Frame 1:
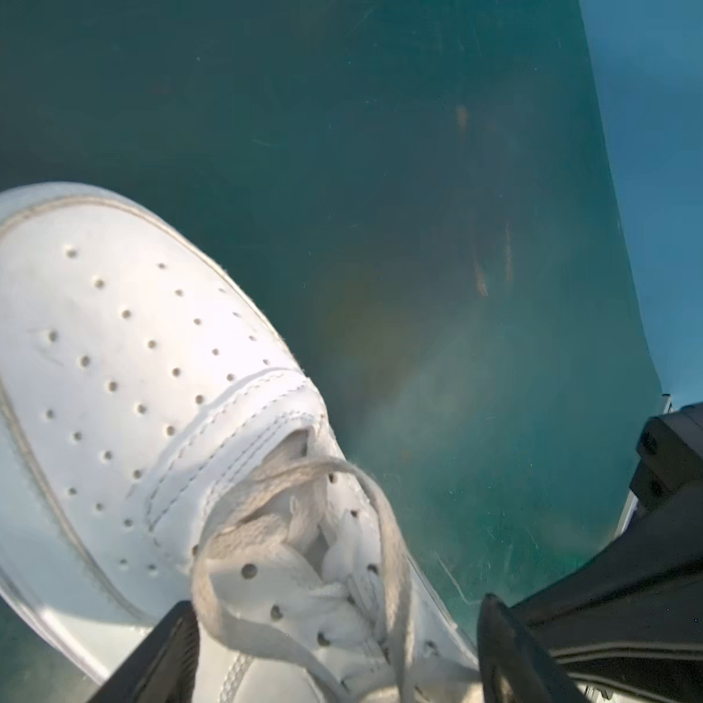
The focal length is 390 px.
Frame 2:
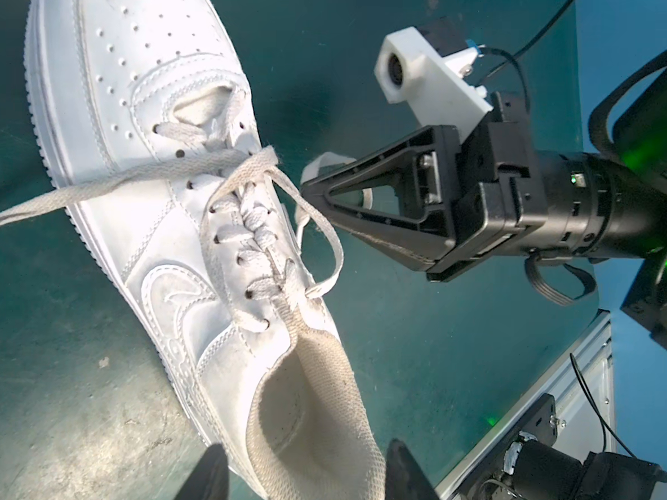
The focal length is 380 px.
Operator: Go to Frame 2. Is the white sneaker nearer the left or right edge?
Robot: left
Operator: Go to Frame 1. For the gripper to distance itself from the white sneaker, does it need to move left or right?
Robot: right
